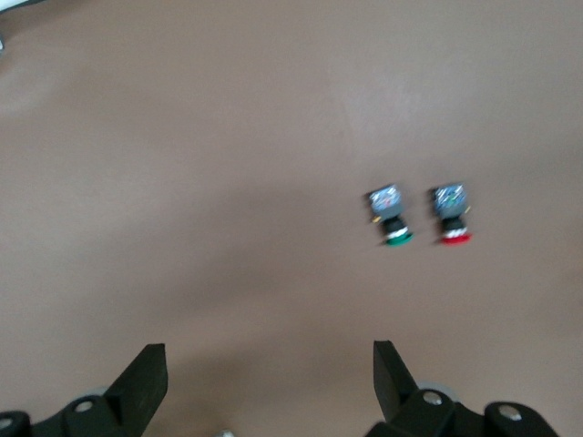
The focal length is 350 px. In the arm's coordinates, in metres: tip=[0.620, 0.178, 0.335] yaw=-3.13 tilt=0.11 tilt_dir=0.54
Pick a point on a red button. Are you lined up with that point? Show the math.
Red button: at (451, 219)
Where the gripper would land: (305, 221)
Offset right in the picture ≈ 0.191 m
Offset up in the picture ≈ 0.006 m
Picture right, in the arm's axes = (cos(yaw), sin(yaw)) = (cos(-3.13), sin(-3.13)) = (-1.000, -0.012)
Picture up, in the arm's axes = (-sin(yaw), cos(yaw)) = (0.012, -1.000)
Move = offset right × picture right + offset up × picture up = 0.191 × (-1.000, -0.012) + 0.006 × (0.012, -1.000) = (-0.191, -0.008) m
Goal = tip + move = (0.620, 0.178) + (-0.191, -0.008) = (0.429, 0.170) m
Length of the move = √((-0.191)² + (-0.008)²) = 0.191 m
Lined up (within 0.02 m)? 0.191 ≥ 0.02, so no
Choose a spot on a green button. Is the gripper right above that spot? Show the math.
Green button: at (392, 219)
Where the gripper would land: (305, 221)
Offset right in the picture ≈ 0.115 m
Offset up in the picture ≈ 0.006 m
Picture right, in the arm's axes = (cos(yaw), sin(yaw)) = (cos(-3.13), sin(-3.13)) = (-1.000, -0.012)
Picture up, in the arm's axes = (-sin(yaw), cos(yaw)) = (0.012, -1.000)
Move = offset right × picture right + offset up × picture up = 0.115 × (-1.000, -0.012) + 0.006 × (0.012, -1.000) = (-0.115, -0.007) m
Goal = tip + move = (0.620, 0.178) + (-0.115, -0.007) = (0.505, 0.171) m
Length of the move = √((-0.115)² + (-0.007)²) = 0.115 m
Lined up (within 0.02 m)? 0.115 ≥ 0.02, so no
